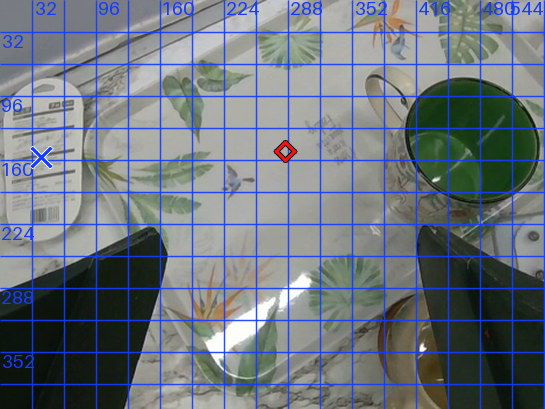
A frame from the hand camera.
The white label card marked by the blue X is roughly 75 millimetres across.
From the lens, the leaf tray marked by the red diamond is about 451 millimetres away.
